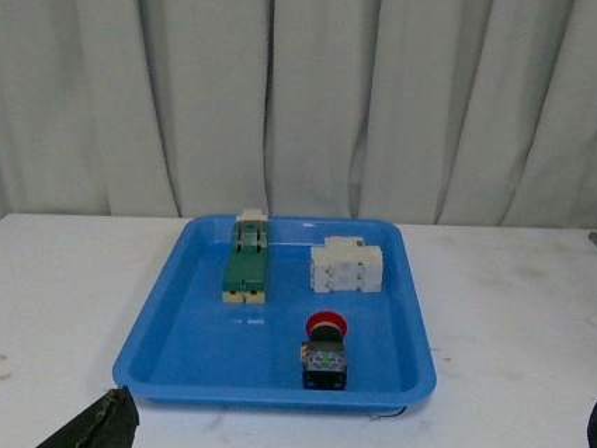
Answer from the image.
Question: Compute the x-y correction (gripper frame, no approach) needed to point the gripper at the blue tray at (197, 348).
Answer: It's 4.2 inches left and 10.0 inches down in the gripper's frame.

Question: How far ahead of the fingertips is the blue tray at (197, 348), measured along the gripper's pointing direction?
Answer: 13.6 inches from the fingertips.

